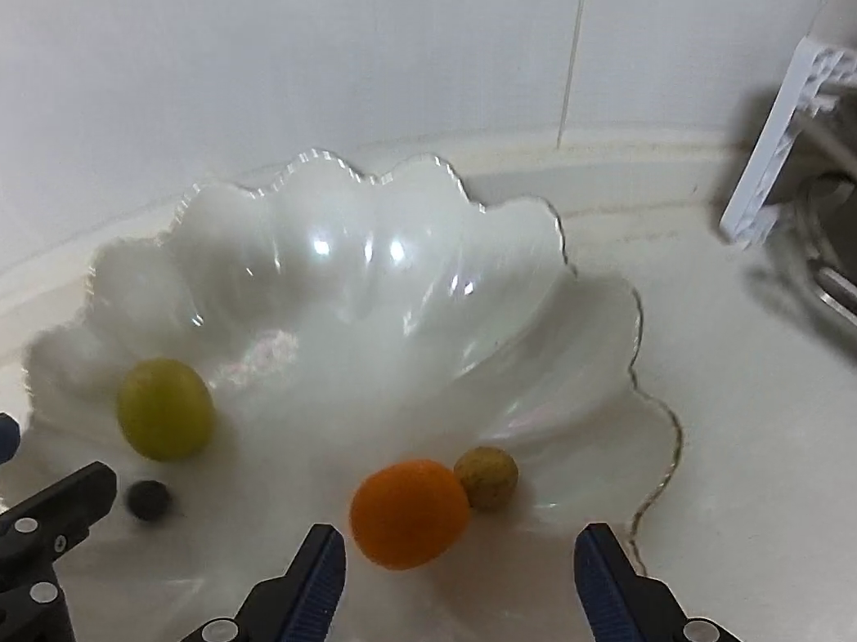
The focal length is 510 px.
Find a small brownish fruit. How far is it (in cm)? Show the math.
Location: (487, 479)
Edges: (474, 448), (505, 506)
Size in the image = √((505 − 474)² + (506 − 448)²) = 66 px
Actual size ≈ 2.7 cm
Depth = focal length × actual size / size in the image = 510 × 2.7 / 66 = 20.9 cm
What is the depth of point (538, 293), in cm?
22.2
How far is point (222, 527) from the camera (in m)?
0.206
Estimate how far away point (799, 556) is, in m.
0.208
